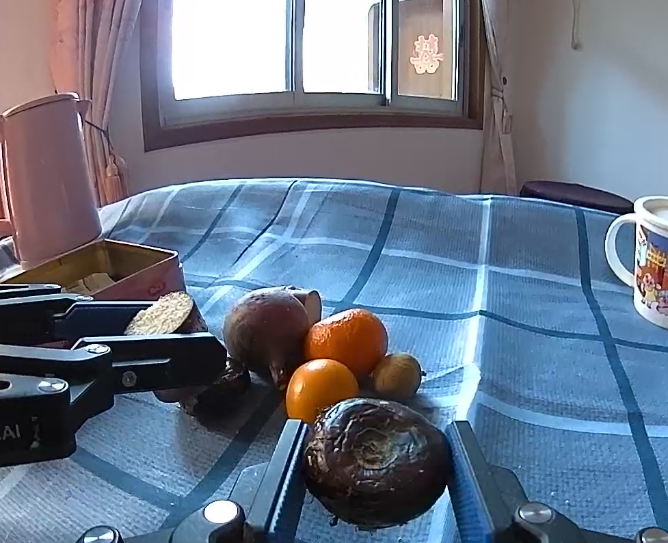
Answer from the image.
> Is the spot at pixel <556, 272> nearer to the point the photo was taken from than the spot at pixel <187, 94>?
Yes
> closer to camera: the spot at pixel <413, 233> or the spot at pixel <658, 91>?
The spot at pixel <413, 233>
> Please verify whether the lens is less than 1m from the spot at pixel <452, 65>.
No
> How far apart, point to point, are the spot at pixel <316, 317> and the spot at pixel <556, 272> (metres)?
0.24m
